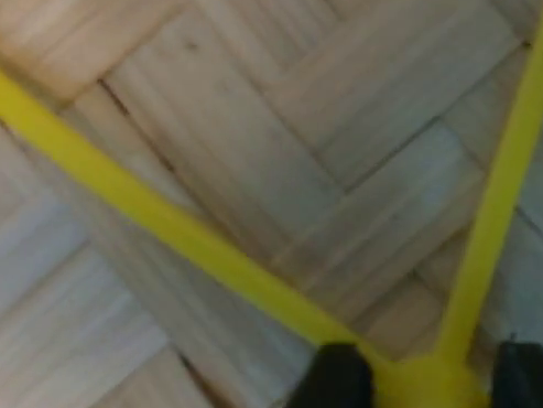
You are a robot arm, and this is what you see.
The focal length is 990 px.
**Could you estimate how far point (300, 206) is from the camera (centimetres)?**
Approx. 12.4 cm

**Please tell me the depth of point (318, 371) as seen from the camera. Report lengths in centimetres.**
Approx. 10.9 cm

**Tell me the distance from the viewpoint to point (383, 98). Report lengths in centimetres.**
Approx. 12.2 cm

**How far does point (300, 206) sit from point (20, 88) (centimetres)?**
Approx. 3.8 cm

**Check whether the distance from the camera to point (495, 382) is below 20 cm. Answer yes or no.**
Yes

